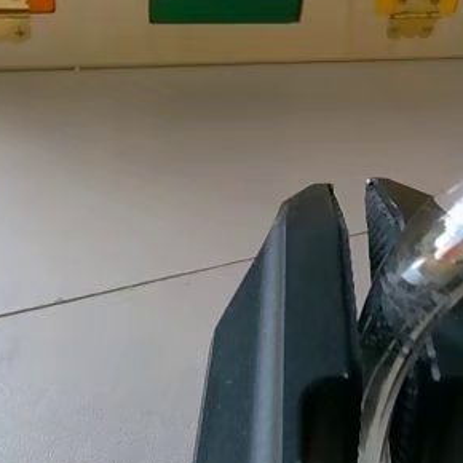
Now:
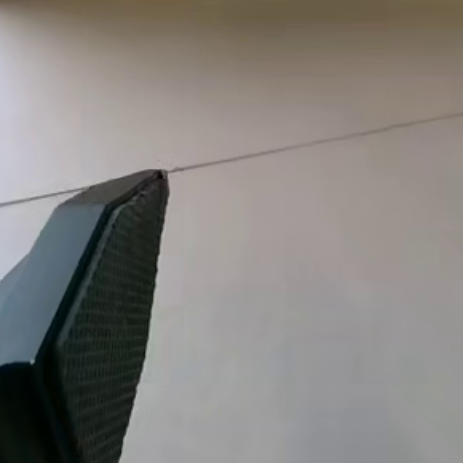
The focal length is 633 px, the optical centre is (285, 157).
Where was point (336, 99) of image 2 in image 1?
[258, 206]
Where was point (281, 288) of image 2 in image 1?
[161, 462]
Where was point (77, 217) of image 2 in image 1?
on the gripper
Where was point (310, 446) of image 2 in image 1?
out of view
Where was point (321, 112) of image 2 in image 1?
[240, 222]
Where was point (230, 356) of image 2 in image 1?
out of view
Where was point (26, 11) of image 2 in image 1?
out of view
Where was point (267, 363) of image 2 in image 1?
out of view
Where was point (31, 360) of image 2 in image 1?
on the gripper
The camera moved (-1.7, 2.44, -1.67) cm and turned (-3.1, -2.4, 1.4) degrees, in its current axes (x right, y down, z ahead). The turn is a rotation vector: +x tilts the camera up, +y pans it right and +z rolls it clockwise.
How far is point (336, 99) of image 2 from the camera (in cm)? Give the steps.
Same point in image 1: (258, 206)
Lens distortion: small
Corrected for the turn = (258, 206) rotated by (3.1, 2.4, -1.4) degrees = (285, 172)
Shift in y = 172 - 99 = 73 px
Pixels from centre = 172 - 157 = 15 px
Depth = (focal length * move down - pixels from centre * move ahead) / shift = (633 * 2.44 - 15 * (-1.67)) / 73 = (1544.52 - (-25.05)) / 73 = 1569.57 / 73 = 21.5 cm
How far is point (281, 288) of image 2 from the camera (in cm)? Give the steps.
Same point in image 1: (161, 462)
Lens distortion: small
Corrected for the turn = (161, 462) rotated by (3.1, 2.4, -1.4) degrees = (198, 421)
Shift in y = 421 - 288 = 133 px
Pixels from centre = 421 - 157 = 264 px
Depth = (focal length * move down - pixels from centre * move ahead) / shift = (633 * 2.44 - 264 * (-1.67)) / 133 = (1544.52 - (-440.88)) / 133 = 1985.4 / 133 = 14.9 cm
